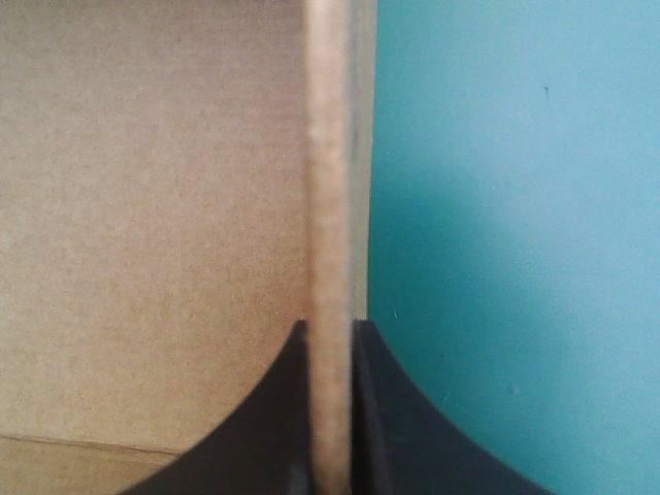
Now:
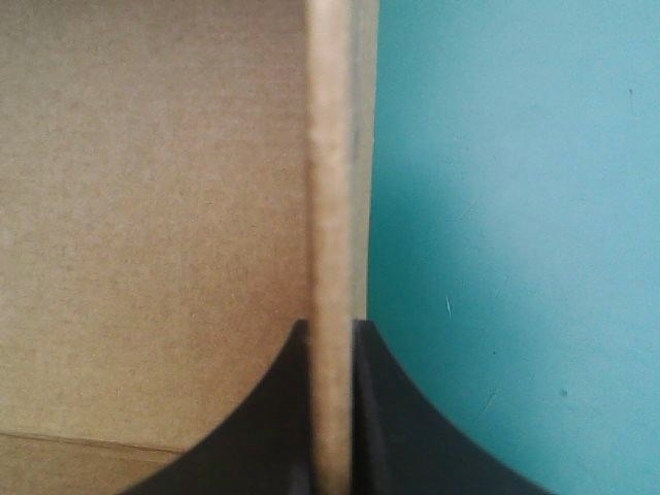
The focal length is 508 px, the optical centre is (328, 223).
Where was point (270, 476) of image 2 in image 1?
on the gripper
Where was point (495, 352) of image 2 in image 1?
[444, 355]
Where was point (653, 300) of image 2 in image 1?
[588, 289]
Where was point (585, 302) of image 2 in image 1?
[523, 298]
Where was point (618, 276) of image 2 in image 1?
[552, 269]
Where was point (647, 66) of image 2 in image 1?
[558, 62]
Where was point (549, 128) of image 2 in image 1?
[472, 132]
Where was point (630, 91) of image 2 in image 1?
[545, 88]
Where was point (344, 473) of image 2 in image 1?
moved
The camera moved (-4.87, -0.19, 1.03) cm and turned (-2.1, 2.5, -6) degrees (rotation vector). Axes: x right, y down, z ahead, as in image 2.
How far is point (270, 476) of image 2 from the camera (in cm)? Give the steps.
Same point in image 1: it moves with the camera, so can't triangulate
Estimated depth: about 6.2 cm
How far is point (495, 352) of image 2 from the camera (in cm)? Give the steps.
Same point in image 1: (444, 355)
Lens distortion: small
With the camera's turn undone = (444, 355) rotated by (2.1, -2.5, 6) degrees = (407, 344)
Parallax in x = 407 - 495 = -88 px
Pixels from centre = 407 - 328 = 79 px
Depth = (focal length * move right - pixels from centre * move ahead) / parallax = (508 * (-4.87) - 79 * 1.03) / (-88) = (-2473.96 - 81.37) / (-88) = -2555.33 / (-88) = 29.0 cm
